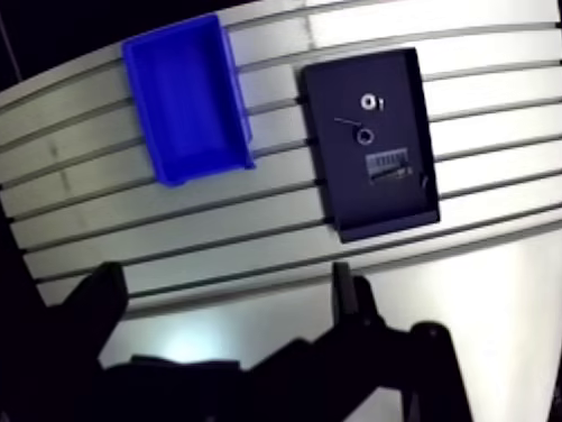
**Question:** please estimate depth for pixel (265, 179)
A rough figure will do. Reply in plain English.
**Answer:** Looks like 20 inches.

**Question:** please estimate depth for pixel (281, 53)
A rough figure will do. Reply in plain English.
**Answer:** Looks like 18 inches.

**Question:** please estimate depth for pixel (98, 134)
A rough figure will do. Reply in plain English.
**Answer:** Looks like 19 inches.

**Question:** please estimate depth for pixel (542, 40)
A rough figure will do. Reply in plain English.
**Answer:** Looks like 17 inches.

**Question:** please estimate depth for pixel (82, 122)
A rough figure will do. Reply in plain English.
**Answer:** Looks like 19 inches.

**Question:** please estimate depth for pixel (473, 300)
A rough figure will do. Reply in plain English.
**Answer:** Looks like 22 inches.

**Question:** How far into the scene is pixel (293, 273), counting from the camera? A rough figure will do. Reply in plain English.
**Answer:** It's 22 inches away.

